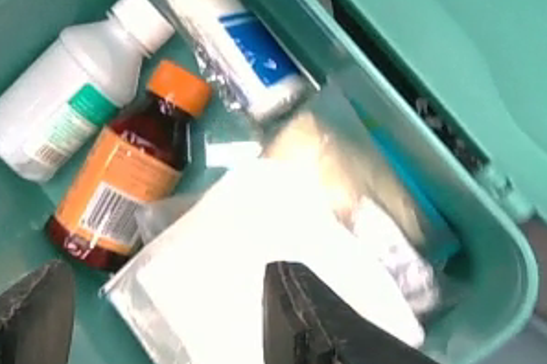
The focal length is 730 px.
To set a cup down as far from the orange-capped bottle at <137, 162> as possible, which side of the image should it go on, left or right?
Right.
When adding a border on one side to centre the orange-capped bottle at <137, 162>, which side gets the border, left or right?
Left.
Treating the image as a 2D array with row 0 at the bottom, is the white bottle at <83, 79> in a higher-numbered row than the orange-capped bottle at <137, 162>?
Yes.
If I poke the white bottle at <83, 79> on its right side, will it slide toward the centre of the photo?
No.
